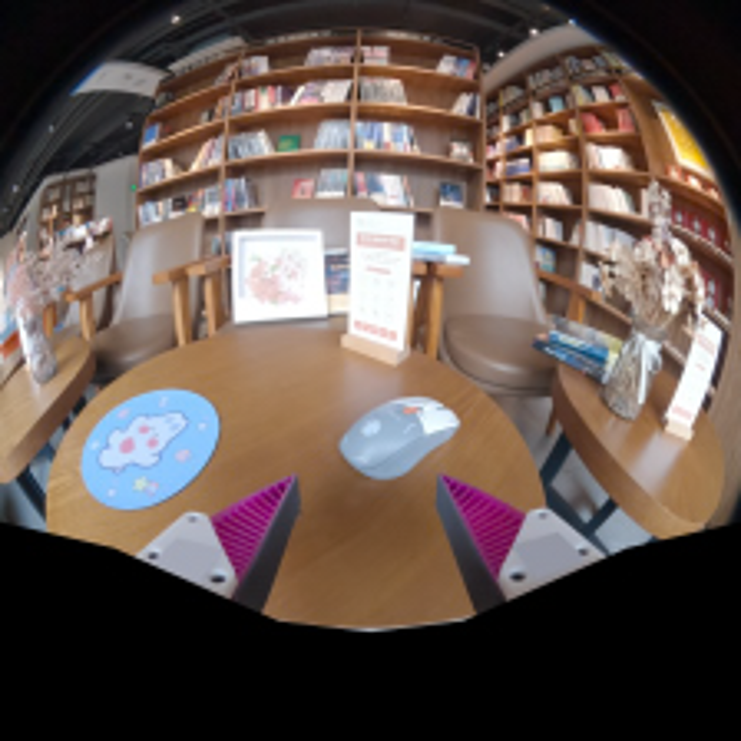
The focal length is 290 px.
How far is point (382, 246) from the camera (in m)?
0.377
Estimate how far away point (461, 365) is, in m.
0.736
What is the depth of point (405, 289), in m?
0.385
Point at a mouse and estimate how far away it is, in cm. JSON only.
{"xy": [395, 435], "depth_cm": 25.1}
